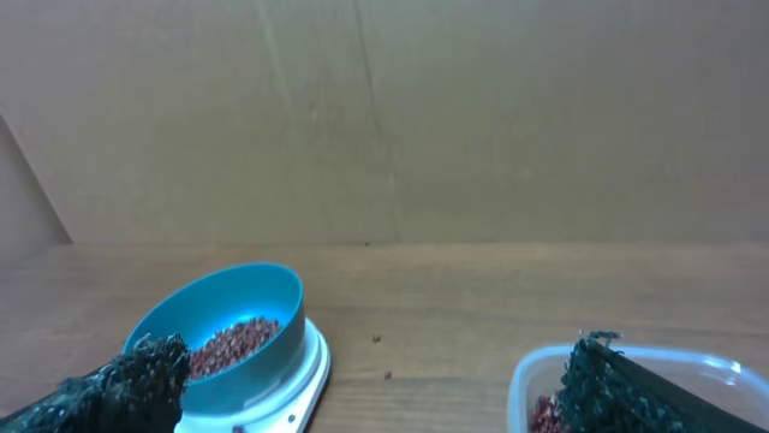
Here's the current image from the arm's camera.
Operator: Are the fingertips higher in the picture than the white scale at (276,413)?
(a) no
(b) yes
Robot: b
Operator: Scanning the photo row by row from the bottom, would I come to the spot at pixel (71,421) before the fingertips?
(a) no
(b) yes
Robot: b
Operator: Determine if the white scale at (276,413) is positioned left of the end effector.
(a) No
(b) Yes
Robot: b
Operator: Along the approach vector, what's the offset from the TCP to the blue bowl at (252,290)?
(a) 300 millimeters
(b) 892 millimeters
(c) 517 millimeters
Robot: a
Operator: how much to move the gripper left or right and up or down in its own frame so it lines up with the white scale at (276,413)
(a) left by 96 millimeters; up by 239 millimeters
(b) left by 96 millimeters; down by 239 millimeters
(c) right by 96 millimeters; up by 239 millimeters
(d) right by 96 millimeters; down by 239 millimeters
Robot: b
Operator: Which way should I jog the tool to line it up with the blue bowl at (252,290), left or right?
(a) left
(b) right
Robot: a
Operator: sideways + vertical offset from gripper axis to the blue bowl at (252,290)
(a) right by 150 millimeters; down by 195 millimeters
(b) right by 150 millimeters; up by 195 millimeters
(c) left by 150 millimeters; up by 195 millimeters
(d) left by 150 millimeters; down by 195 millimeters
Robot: d
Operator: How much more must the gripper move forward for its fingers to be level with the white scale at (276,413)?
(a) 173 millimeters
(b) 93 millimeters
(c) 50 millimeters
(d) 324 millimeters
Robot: a
